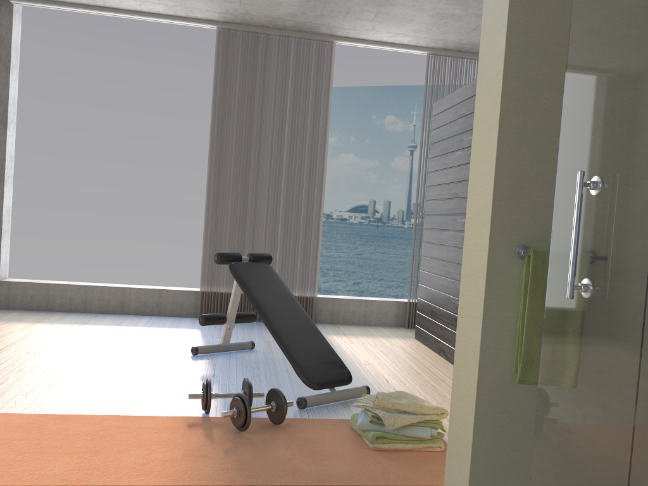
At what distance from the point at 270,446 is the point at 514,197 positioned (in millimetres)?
1501

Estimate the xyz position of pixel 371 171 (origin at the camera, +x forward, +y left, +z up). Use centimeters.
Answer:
(3555, -303, 455)

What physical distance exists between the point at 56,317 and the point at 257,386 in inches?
99.3

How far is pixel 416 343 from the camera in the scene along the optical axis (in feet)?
16.1

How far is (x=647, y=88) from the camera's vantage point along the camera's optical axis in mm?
1164

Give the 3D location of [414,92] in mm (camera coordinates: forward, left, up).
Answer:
(34527, -5587, 9286)

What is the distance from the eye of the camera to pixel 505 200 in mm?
1788

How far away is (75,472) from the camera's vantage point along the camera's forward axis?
6.89 feet

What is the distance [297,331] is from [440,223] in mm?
1841

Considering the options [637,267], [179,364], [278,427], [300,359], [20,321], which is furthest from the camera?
[20,321]

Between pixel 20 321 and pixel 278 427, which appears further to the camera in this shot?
pixel 20 321

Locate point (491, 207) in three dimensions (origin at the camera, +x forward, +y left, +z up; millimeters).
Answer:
(1783, -532, 112)

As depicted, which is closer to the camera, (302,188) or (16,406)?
(16,406)

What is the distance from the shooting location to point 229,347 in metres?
4.09

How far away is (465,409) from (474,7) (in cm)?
356

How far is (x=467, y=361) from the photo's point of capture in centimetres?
188

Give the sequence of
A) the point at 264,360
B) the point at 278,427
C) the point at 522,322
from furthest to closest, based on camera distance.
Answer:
the point at 264,360, the point at 278,427, the point at 522,322

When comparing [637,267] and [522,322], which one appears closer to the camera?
[637,267]

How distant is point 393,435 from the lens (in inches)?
99.1

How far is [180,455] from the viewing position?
2.31 m

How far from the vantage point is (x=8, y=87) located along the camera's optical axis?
5.01 m

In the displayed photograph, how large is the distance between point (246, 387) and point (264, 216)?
106 inches

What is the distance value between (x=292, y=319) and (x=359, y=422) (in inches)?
40.9
